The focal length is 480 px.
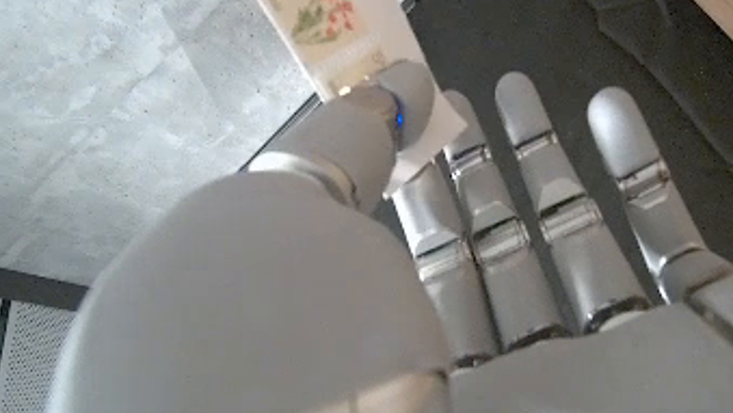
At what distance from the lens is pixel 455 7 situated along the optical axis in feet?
2.902

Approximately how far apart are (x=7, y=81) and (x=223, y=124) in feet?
1.216

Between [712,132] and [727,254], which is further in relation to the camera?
[712,132]

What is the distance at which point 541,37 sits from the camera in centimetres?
70.6

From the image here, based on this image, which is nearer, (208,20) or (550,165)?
(550,165)

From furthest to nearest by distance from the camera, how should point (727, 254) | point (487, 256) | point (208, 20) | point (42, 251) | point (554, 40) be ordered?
point (42, 251), point (208, 20), point (554, 40), point (727, 254), point (487, 256)

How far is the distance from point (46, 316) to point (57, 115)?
56.0 centimetres

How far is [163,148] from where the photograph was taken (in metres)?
1.272

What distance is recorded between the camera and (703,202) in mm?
465

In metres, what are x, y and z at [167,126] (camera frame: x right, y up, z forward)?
(-0.429, 0.165, 1.229)

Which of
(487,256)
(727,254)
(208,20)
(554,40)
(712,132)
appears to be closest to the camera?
(487,256)

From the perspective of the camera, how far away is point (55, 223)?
4.545 feet

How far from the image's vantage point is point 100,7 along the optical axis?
1023mm

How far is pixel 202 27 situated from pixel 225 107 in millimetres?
185

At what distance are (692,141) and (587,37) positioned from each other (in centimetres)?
22.4

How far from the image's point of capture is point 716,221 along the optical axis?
1.476 feet

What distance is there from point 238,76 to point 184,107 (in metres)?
0.139

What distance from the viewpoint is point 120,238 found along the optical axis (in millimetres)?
1468

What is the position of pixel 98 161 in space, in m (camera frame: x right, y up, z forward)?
(-0.586, 0.092, 1.270)

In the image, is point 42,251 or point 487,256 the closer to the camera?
point 487,256

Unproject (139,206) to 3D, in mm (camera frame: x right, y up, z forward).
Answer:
(-552, -3, 1391)

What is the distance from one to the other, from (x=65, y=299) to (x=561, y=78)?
1418 mm

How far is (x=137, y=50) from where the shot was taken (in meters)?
1.090
